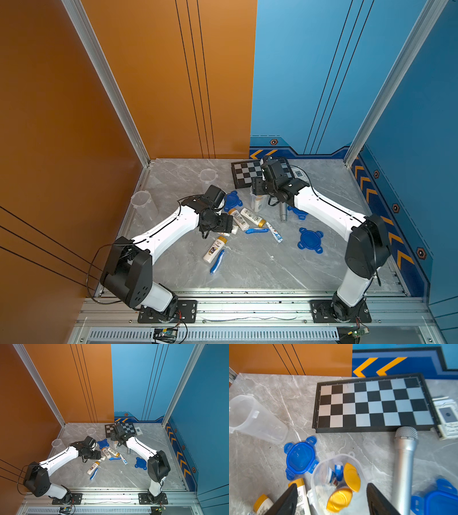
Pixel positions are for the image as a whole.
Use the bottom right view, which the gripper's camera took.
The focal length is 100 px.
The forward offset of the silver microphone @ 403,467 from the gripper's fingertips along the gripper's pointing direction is 4.1 inches.
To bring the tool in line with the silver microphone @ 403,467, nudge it right.
